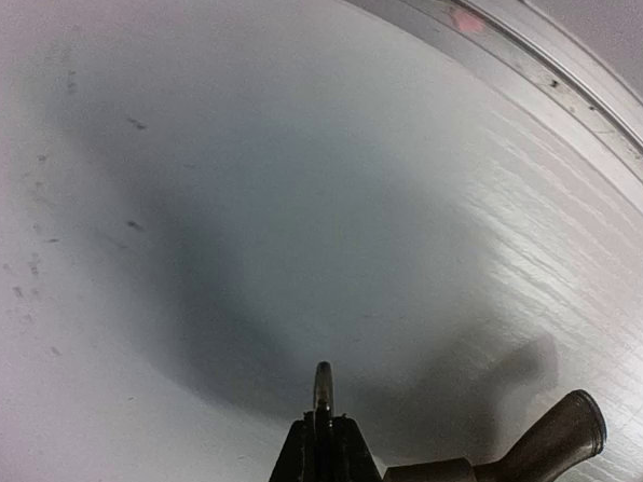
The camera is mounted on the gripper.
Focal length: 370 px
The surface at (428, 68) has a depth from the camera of 77 mm.
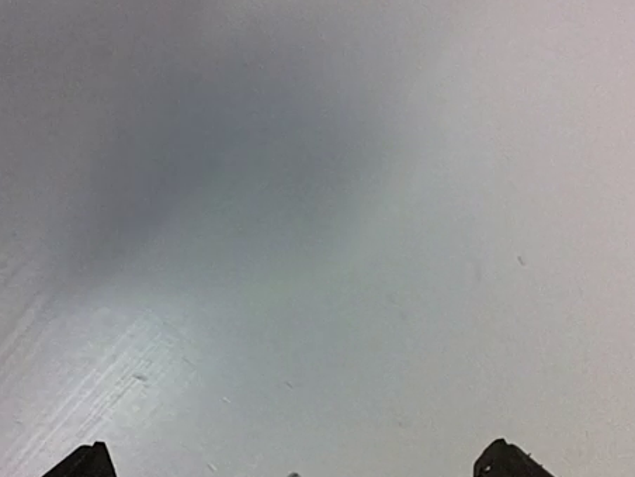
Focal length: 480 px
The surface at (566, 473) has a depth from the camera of 306 mm.
